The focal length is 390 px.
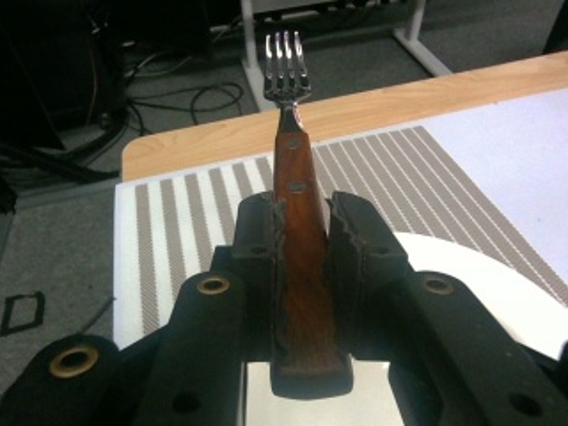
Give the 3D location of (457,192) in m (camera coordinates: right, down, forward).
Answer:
(0.146, -0.017, 0.333)

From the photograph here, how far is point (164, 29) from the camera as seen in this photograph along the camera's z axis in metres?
1.480

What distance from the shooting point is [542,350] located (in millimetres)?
214

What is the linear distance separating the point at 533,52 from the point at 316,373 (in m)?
2.028

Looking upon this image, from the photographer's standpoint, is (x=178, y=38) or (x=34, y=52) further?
(x=178, y=38)

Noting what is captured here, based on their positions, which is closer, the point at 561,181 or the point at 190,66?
the point at 561,181

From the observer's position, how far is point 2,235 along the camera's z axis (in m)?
1.086

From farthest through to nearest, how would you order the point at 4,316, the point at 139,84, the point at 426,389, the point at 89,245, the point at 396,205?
1. the point at 139,84
2. the point at 89,245
3. the point at 4,316
4. the point at 396,205
5. the point at 426,389

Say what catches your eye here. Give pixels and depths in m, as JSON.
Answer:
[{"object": "wooden-handled fork", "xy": [293, 205], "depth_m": 0.121}]

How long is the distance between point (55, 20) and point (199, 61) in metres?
0.745

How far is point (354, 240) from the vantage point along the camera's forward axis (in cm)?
8.2

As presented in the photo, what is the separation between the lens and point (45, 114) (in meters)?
1.023

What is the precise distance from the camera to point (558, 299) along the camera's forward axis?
26.6 centimetres

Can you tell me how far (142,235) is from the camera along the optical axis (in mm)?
309

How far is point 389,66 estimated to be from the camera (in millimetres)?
1647

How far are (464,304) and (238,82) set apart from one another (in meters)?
1.661

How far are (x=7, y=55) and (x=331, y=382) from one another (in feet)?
3.703

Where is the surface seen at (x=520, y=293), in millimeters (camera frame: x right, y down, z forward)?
(139, 48, 232)
